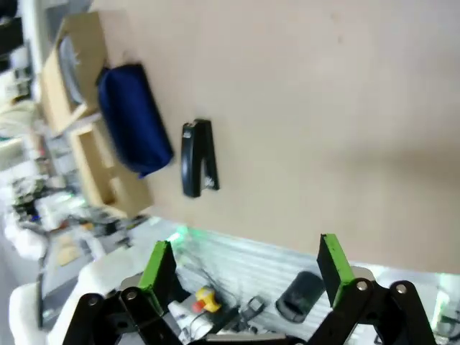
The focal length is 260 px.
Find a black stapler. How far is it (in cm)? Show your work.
Location: (198, 156)
Edge pixels: (181, 160), (214, 155)
Size in the image = √((214 - 181)² + (160 - 155)²) = 33 px
Real size ≈ 5.1 cm
Distance = focal length · real size / size in the image = 260 · 5.1 / 33 = 40.2 cm
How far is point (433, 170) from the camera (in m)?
0.198
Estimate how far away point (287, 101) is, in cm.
28.3
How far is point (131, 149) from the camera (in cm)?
45.1
